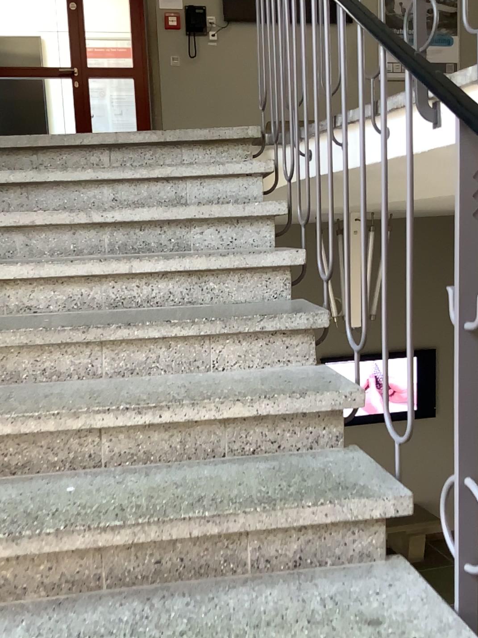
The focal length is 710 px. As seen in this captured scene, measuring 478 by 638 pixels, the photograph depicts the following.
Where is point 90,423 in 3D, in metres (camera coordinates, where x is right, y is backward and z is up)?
(-0.36, -1.68, -0.25)

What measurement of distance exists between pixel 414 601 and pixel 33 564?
0.76 metres

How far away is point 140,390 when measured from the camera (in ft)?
5.77

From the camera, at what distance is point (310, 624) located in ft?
4.27

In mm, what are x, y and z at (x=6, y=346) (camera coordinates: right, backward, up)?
(-659, -1990, -78)

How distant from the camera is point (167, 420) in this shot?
1694 millimetres

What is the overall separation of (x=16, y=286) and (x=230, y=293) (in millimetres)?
683

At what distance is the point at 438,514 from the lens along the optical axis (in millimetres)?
1373

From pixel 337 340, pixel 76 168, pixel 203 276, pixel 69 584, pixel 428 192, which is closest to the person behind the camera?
pixel 69 584

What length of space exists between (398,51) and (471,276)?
0.63 metres

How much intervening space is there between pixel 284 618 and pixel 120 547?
0.35 metres

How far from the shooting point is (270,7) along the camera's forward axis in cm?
284

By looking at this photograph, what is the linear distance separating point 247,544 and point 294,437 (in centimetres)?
37

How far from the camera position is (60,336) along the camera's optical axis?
2.03 meters

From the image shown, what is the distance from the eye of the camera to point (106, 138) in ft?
10.2

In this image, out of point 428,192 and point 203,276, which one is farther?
point 428,192

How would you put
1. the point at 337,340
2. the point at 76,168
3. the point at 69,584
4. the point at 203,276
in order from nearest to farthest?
the point at 69,584
the point at 337,340
the point at 203,276
the point at 76,168

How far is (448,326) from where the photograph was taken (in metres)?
1.50

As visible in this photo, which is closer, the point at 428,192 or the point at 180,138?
the point at 428,192

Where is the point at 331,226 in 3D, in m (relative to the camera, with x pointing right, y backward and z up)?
(0.27, -2.15, 0.28)

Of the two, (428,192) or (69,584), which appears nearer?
(69,584)

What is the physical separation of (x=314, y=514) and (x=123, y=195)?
5.45ft

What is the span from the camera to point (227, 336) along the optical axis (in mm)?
2025
